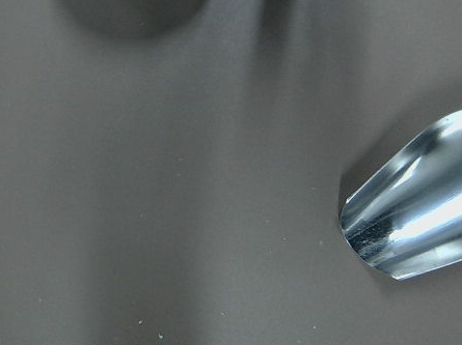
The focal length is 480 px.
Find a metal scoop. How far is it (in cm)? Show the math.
Location: (435, 209)
Edges: (416, 137), (457, 261)
Size in pixels = √((457 - 416)² + (261 - 137)²) = 131 px
Physical size ≈ 9.6 cm
Depth = focal length × physical size / size in pixels = 480 × 9.6 / 131 = 35.2 cm
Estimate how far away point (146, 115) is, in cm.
38.7
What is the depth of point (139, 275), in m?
0.378
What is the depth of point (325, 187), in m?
0.373
